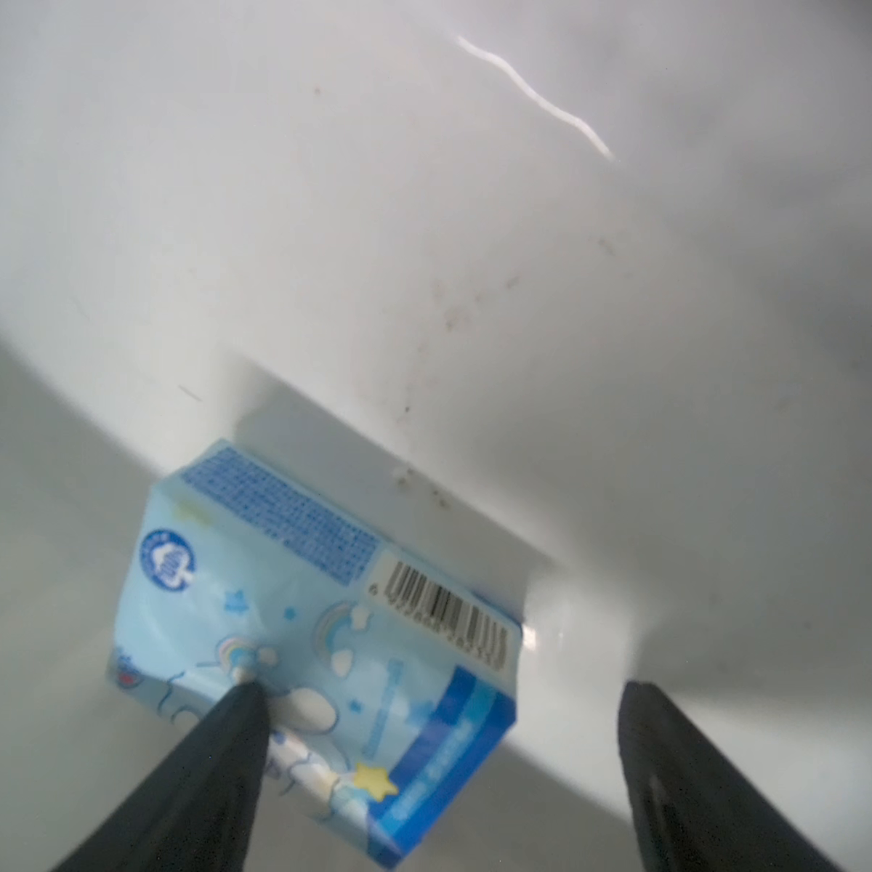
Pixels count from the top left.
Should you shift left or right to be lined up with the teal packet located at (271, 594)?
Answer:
Left.
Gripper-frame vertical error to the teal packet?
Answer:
Up: 1.1 in.
